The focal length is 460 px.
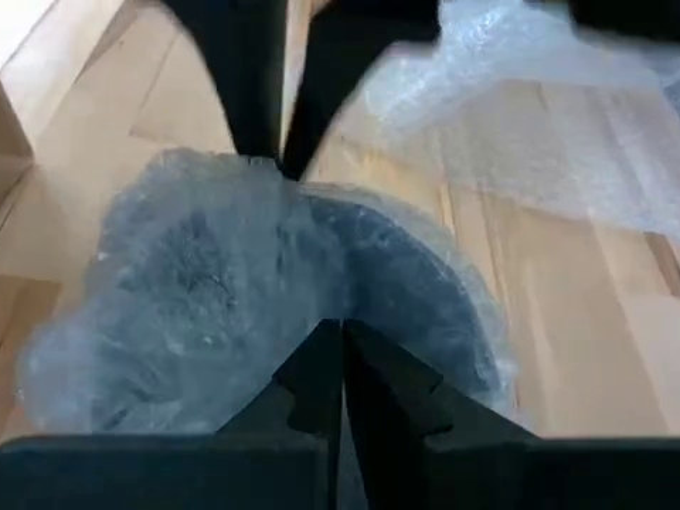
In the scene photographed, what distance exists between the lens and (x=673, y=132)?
0.351 m

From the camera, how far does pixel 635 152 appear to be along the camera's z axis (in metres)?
0.330

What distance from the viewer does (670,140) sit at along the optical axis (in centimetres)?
34.4

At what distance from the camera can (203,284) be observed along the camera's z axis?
127 millimetres

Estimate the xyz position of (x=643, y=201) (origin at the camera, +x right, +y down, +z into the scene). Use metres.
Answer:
(0.188, -0.033, 0.301)

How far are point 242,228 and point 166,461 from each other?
102mm

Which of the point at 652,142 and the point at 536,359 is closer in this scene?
the point at 536,359

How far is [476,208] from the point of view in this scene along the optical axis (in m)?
0.272

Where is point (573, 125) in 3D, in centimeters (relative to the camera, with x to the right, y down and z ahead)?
(16.2, -9.1, 33.5)

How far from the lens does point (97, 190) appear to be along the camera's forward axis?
228mm

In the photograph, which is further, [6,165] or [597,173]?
[597,173]

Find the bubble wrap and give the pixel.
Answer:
[318,306]

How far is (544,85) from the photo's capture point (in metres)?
0.358

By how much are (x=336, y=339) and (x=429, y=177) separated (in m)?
0.204

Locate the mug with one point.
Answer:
(411, 289)

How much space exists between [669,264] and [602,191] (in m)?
0.056

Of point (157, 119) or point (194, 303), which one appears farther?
point (157, 119)

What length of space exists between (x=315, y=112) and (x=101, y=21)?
0.868 ft

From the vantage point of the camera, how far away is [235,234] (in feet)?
0.428
